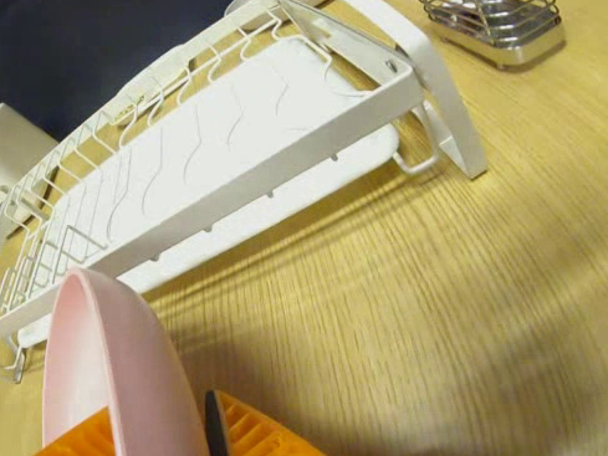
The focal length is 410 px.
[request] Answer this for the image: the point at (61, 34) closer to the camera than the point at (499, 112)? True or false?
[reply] false
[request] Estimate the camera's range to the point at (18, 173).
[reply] 464mm
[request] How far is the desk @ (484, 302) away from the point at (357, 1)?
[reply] 159mm
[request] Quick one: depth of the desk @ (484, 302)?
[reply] 178mm
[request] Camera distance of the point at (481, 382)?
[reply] 155mm
